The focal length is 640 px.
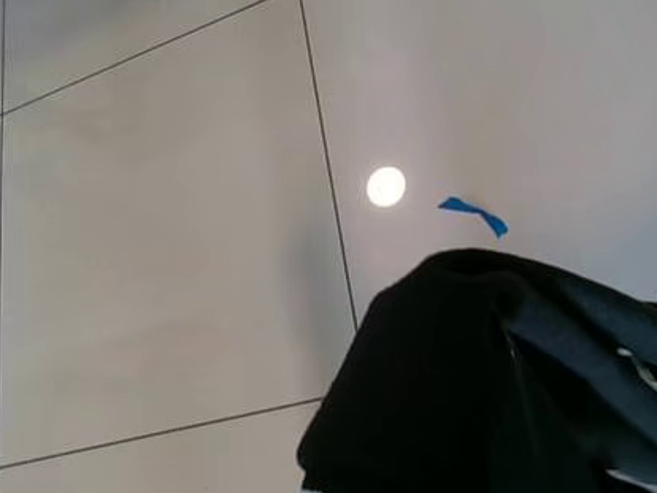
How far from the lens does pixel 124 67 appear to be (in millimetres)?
1100

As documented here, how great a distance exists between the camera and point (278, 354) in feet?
2.91

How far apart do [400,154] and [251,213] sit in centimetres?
23.6

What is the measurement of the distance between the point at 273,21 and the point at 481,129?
1.265 feet

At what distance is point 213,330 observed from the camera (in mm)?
932

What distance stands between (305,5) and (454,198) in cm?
39.7

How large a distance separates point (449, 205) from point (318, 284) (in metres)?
0.21

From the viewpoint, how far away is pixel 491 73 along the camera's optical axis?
0.83 m

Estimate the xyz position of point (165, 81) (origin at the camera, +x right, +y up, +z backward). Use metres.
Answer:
(-0.263, 0.269, -1.055)

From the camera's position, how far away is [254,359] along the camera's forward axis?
898 mm

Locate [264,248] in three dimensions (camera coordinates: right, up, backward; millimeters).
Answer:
(-89, -2, -919)

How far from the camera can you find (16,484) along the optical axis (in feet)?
3.33

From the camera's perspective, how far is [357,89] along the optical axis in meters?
0.90

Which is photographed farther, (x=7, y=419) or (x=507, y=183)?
(x=7, y=419)

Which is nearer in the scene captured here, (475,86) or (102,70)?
(475,86)

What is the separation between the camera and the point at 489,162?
808mm

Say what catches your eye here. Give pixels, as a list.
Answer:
- black garment (510,401)
